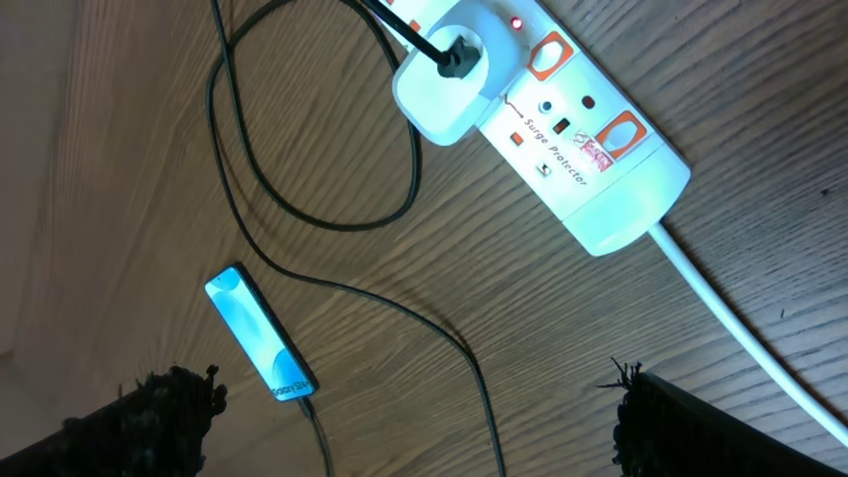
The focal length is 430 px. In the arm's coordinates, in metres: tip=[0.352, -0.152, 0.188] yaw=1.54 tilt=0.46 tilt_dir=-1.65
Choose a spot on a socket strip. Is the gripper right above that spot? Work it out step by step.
Socket strip: at (582, 146)
Spot straight below the gripper: (560, 190)
Gap right in the image ≈ 0.008 m
Gap up in the image ≈ 0.024 m
Image right, in the arm's axes = (cos(yaw), sin(yaw)) = (cos(1.54), sin(1.54)) = (0.031, 1.000)
Image up, in the arm's axes = (-sin(yaw), cos(yaw)) = (-1.000, 0.031)
Move = gap right × image right + gap up × image up = 0.008 × (0.031, 1.000) + 0.024 × (-1.000, 0.031) = (-0.024, 0.009) m
Target = tip + move = (0.352, -0.152) + (-0.024, 0.009) = (0.328, -0.143) m
Distance to move = √((-0.024)² + 0.009²) = 0.026 m
Lined up (within 0.02 m)? 0.026 ≥ 0.02, so no
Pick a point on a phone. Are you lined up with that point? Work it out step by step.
Phone: at (259, 333)
Spot straight below the gripper: (560, 190)
Gap right in the image ≈ -0.286 m
Gap up in the image ≈ -0.203 m
Image right, in the arm's axes = (cos(yaw), sin(yaw)) = (cos(1.54), sin(1.54)) = (0.031, 1.000)
Image up, in the arm's axes = (-sin(yaw), cos(yaw)) = (-1.000, 0.031)
Move = gap right × image right + gap up × image up = -0.286 × (0.031, 1.000) + (-0.203) × (-1.000, 0.031) = (0.194, -0.292) m
Target = tip + move = (0.352, -0.152) + (0.194, -0.292) = (0.546, -0.444) m
Distance to move = √(0.194² + (-0.292)²) = 0.351 m
Lined up (within 0.02 m)? 0.351 ≥ 0.02, so no
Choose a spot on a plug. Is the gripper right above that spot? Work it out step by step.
Plug: at (456, 56)
Spot straight below the gripper: (560, 190)
Gap right in the image ≈ -0.049 m
Gap up in the image ≈ 0.068 m
Image right, in the arm's axes = (cos(yaw), sin(yaw)) = (cos(1.54), sin(1.54)) = (0.031, 1.000)
Image up, in the arm's axes = (-sin(yaw), cos(yaw)) = (-1.000, 0.031)
Move = gap right × image right + gap up × image up = -0.049 × (0.031, 1.000) + 0.068 × (-1.000, 0.031) = (-0.070, -0.047) m
Target = tip + move = (0.352, -0.152) + (-0.070, -0.047) = (0.282, -0.199) m
Distance to move = √((-0.070)² + (-0.047)²) = 0.084 m
Lined up (within 0.02 m)? 0.084 ≥ 0.02, so no
